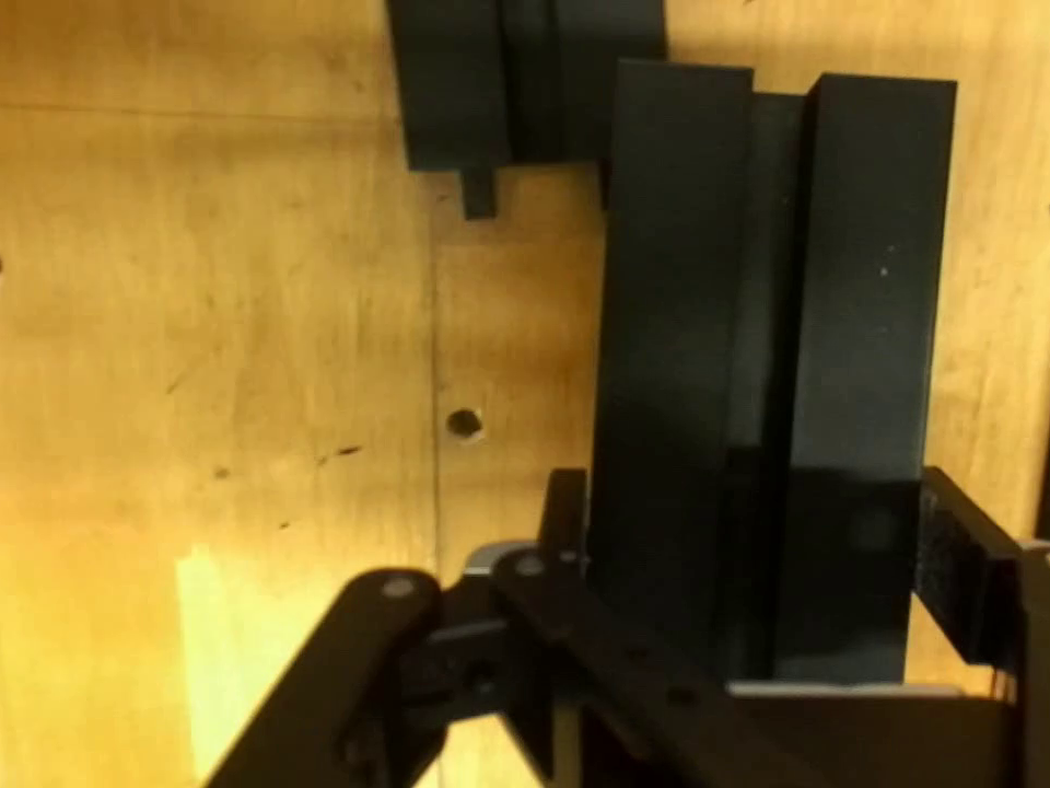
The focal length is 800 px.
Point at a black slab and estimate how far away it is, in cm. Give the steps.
Location: (866, 275)
Endpoints: (600, 364), (927, 385)
Apparent size = sqrt((927 - 600)^2 + (385 - 364)^2) = 328 px
Real size ≈ 6.2 cm
Depth = focal length * real size / apparent size = 800 * 6.2 / 328 = 15.1 cm
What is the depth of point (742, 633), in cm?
16.1
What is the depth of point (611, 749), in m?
0.102
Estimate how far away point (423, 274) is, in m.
0.213
